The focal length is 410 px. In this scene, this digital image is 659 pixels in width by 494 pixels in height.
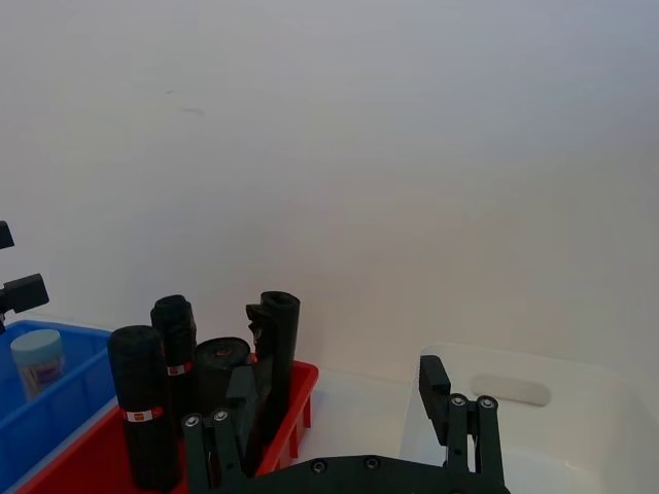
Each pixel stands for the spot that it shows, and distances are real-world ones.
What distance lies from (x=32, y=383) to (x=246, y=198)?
0.344 meters

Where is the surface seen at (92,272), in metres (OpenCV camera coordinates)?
(-0.389, 0.040, 0.665)

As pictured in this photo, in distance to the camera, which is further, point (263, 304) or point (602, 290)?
point (602, 290)

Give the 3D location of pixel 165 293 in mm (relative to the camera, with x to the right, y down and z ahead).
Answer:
(-255, 72, 635)

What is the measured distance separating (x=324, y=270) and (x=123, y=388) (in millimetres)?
279

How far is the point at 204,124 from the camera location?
52.8 cm

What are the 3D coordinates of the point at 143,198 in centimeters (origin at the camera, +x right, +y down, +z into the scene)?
(-26.9, -7.3, 59.1)

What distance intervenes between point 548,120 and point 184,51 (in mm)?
433

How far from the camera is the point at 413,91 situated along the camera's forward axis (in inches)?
17.57

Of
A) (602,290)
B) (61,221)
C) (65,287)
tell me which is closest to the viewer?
(602,290)

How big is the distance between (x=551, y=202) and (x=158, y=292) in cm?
56.3

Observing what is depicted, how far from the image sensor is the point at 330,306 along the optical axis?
560 millimetres

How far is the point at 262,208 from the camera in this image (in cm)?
54.3

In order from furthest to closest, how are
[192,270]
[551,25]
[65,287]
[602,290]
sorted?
1. [65,287]
2. [192,270]
3. [602,290]
4. [551,25]

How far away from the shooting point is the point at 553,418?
1.373ft

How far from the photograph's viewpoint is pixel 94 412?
48.3 cm

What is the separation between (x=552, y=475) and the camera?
1.334 ft

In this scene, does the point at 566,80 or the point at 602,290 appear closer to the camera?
the point at 566,80

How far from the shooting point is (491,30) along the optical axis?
40.7 centimetres

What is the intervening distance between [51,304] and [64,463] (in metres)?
0.473

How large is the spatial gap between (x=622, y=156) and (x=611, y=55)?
3.92 inches

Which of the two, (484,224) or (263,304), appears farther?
(484,224)

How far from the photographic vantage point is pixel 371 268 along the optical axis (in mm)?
525
